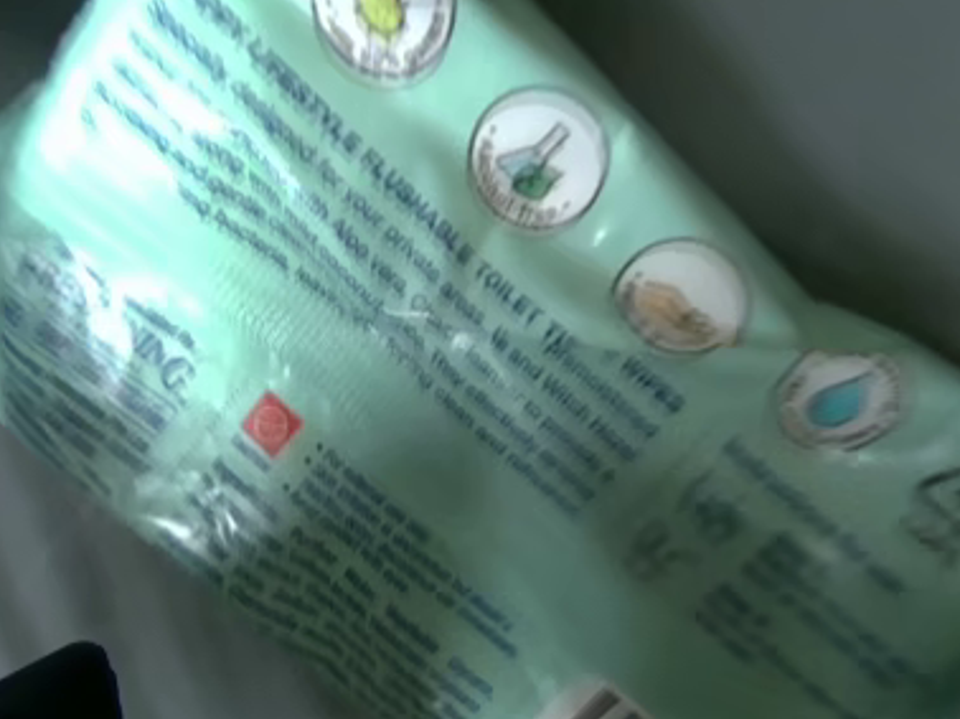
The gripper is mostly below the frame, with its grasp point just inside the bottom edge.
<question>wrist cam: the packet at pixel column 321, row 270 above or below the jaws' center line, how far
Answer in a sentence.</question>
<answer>For the arm to point straight at the packet at pixel column 321, row 270, its up/down shift in the gripper's own frame is 48 mm up.</answer>
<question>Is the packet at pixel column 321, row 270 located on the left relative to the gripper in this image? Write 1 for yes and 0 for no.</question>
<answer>1</answer>
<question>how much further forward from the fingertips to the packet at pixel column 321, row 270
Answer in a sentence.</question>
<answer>Measured along the approach axis, the fingertips are short of the packet at pixel column 321, row 270 by 8 mm.</answer>
